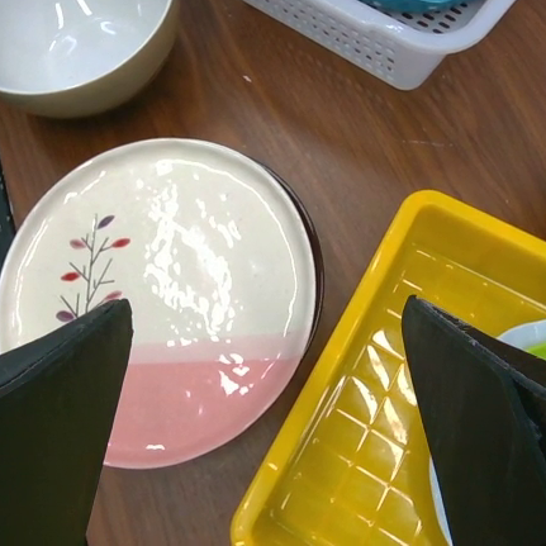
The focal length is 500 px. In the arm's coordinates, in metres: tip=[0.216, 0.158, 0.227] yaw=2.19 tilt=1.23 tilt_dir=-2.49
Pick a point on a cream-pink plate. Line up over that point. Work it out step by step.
Cream-pink plate: at (176, 226)
Where the gripper would land: (286, 368)
Gap right in the picture ≈ -0.072 m
Gap up in the picture ≈ 0.092 m
Picture right, in the arm's axes = (cos(yaw), sin(yaw)) = (cos(2.19), sin(2.19)) = (-0.580, 0.814)
Picture up, in the arm's axes = (-sin(yaw), cos(yaw)) = (-0.814, -0.580)
Move = gap right · picture right + gap up · picture up = -0.072 · (-0.580, 0.814) + 0.092 · (-0.814, -0.580) = (-0.033, -0.112) m
Target = tip + move = (0.216, 0.158) + (-0.033, -0.112) = (0.183, 0.046) m
Distance to move = √((-0.033)² + (-0.112)²) = 0.117 m
Lined up already (within 0.02 m)? 0.117 ≥ 0.02, so no
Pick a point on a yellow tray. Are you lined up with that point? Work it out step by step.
Yellow tray: at (342, 476)
Where the gripper would land: (286, 368)
Gap right in the picture ≈ 0.033 m
Gap up in the picture ≈ -0.062 m
Picture right, in the arm's axes = (cos(yaw), sin(yaw)) = (cos(2.19), sin(2.19)) = (-0.580, 0.814)
Picture up, in the arm's axes = (-sin(yaw), cos(yaw)) = (-0.814, -0.580)
Move = gap right · picture right + gap up · picture up = 0.033 · (-0.580, 0.814) + (-0.062) · (-0.814, -0.580) = (0.031, 0.063) m
Target = tip + move = (0.216, 0.158) + (0.031, 0.063) = (0.247, 0.221) m
Distance to move = √(0.031² + 0.063²) = 0.070 m
Lined up (within 0.02 m)? 0.070 ≥ 0.02, so no
